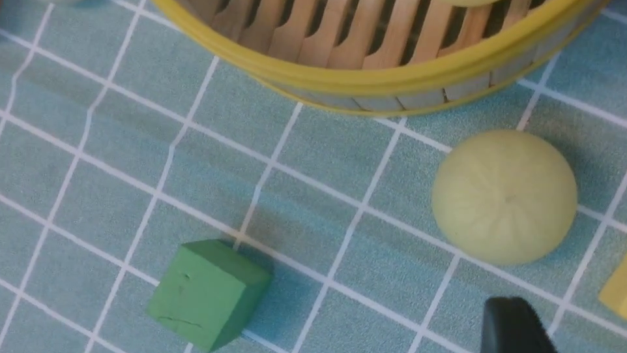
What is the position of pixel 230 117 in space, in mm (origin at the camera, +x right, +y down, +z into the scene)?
(-39, -28, 283)

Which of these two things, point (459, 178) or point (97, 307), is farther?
point (97, 307)

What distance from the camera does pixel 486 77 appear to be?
21.3 cm

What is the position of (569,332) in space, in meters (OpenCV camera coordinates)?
(0.106, 0.065, 0.241)

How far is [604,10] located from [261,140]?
0.157m

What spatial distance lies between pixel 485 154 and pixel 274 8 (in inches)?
4.26

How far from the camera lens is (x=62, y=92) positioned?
1.000ft

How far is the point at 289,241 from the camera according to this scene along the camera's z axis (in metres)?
0.273

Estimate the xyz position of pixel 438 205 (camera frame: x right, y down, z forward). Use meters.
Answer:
(0.048, 0.011, 0.226)

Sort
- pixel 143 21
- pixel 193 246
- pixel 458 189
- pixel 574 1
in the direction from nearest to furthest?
pixel 574 1 < pixel 458 189 < pixel 193 246 < pixel 143 21

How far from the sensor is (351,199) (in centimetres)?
26.6

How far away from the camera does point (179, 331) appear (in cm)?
24.9

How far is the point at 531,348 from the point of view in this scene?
0.302 ft

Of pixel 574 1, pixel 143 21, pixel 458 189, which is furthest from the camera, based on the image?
pixel 143 21

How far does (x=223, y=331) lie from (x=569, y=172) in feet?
0.505

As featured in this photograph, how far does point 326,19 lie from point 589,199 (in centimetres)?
13.2

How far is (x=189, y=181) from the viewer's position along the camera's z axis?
28.7 cm

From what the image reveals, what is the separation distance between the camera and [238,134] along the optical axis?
0.282 m

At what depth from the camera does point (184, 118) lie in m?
0.289

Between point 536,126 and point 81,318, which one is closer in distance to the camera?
point 536,126

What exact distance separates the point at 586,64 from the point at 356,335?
0.152 metres

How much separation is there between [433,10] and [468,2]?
28mm
